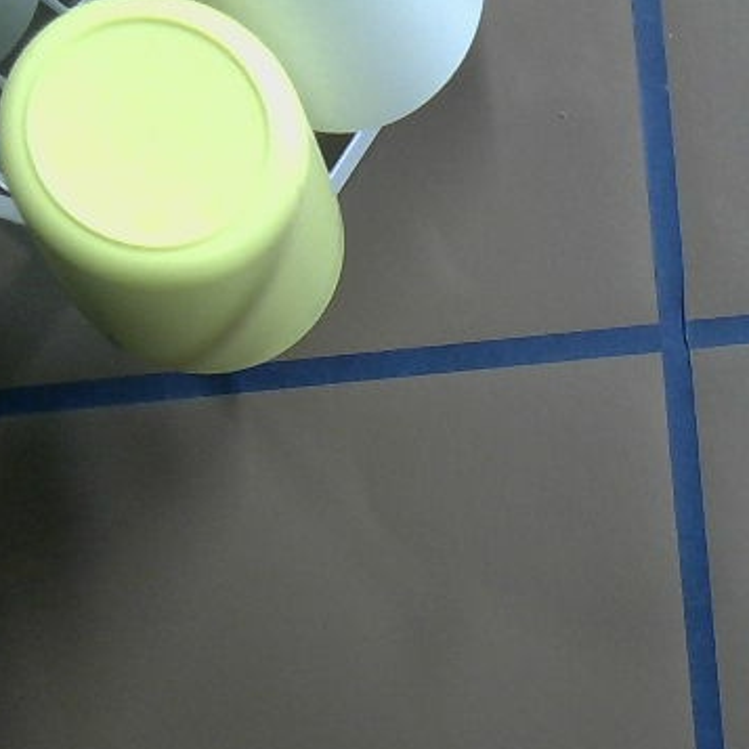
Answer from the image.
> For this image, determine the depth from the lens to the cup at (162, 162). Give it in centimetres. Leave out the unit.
18.4
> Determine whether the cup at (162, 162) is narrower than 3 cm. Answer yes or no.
no
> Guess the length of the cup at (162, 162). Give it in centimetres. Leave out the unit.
8.9
